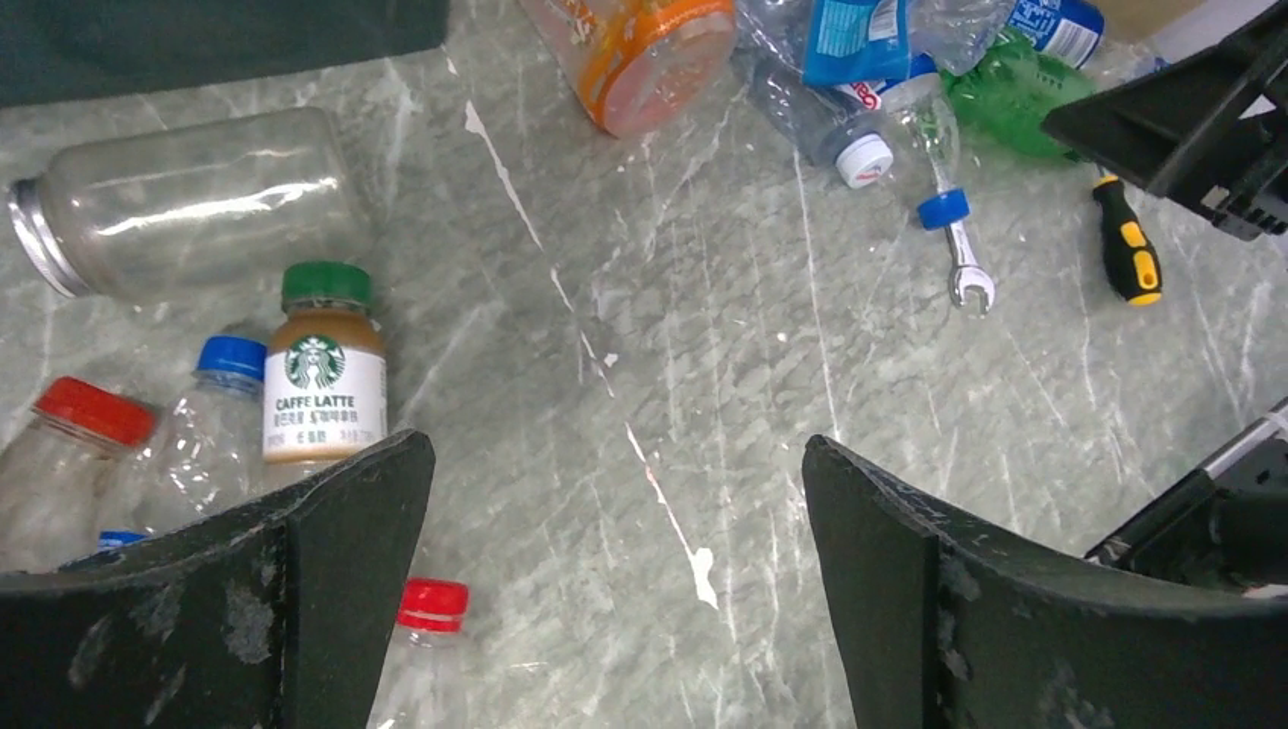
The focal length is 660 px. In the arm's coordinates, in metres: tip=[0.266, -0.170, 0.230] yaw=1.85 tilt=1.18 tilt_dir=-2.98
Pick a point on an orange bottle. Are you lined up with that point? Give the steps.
Orange bottle: pixel (641, 49)
Spot straight below the gripper: (517, 506)
Gap right in the picture ≈ 0.036 m
Gap up in the picture ≈ 0.217 m
Picture right, in the arm's axes = (cos(yaw), sin(yaw)) = (cos(1.85), sin(1.85)) = (-0.276, 0.961)
Picture up, in the arm's axes = (-sin(yaw), cos(yaw)) = (-0.961, -0.276)
Move = gap right × picture right + gap up × picture up = 0.036 × (-0.276, 0.961) + 0.217 × (-0.961, -0.276) = (-0.218, -0.025) m
New position = tip + move = (0.266, -0.170) + (-0.218, -0.025) = (0.048, -0.195) m
Distance to move = √((-0.218)² + (-0.025)²) = 0.219 m
Lined up (within 0.02 m)? 0.219 ≥ 0.02, so no
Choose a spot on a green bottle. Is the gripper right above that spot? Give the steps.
Green bottle: pixel (1021, 82)
Spot straight below the gripper: (517, 506)
Gap right in the picture ≈ 0.312 m
Gap up in the picture ≈ 0.287 m
Picture right, in the arm's axes = (cos(yaw), sin(yaw)) = (cos(1.85), sin(1.85)) = (-0.276, 0.961)
Picture up, in the arm's axes = (-sin(yaw), cos(yaw)) = (-0.961, -0.276)
Move = gap right × picture right + gap up × picture up = 0.312 × (-0.276, 0.961) + 0.287 × (-0.961, -0.276) = (-0.362, 0.221) m
New position = tip + move = (0.266, -0.170) + (-0.362, 0.221) = (-0.096, 0.051) m
Distance to move = √((-0.362)² + 0.221²) = 0.424 m
Lined up (within 0.02 m)? 0.424 ≥ 0.02, so no
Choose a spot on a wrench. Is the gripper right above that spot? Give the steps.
Wrench: pixel (968, 280)
Spot straight below the gripper: (517, 506)
Gap right in the picture ≈ 0.298 m
Gap up in the picture ≈ 0.163 m
Picture right, in the arm's axes = (cos(yaw), sin(yaw)) = (cos(1.85), sin(1.85)) = (-0.276, 0.961)
Picture up, in the arm's axes = (-sin(yaw), cos(yaw)) = (-0.961, -0.276)
Move = gap right × picture right + gap up × picture up = 0.298 × (-0.276, 0.961) + 0.163 × (-0.961, -0.276) = (-0.239, 0.241) m
New position = tip + move = (0.266, -0.170) + (-0.239, 0.241) = (0.027, 0.071) m
Distance to move = √((-0.239)² + 0.241²) = 0.339 m
Lined up (within 0.02 m)? 0.339 ≥ 0.02, so no
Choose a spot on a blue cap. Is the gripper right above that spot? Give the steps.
Blue cap: pixel (945, 208)
Spot straight below the gripper: (517, 506)
Gap right in the picture ≈ 0.262 m
Gap up in the picture ≈ 0.198 m
Picture right, in the arm's axes = (cos(yaw), sin(yaw)) = (cos(1.85), sin(1.85)) = (-0.276, 0.961)
Picture up, in the arm's axes = (-sin(yaw), cos(yaw)) = (-0.961, -0.276)
Move = gap right × picture right + gap up × picture up = 0.262 × (-0.276, 0.961) + 0.198 × (-0.961, -0.276) = (-0.263, 0.197) m
New position = tip + move = (0.266, -0.170) + (-0.263, 0.197) = (0.003, 0.027) m
Distance to move = √((-0.263)² + 0.197²) = 0.329 m
Lined up (within 0.02 m)? 0.329 ≥ 0.02, so no
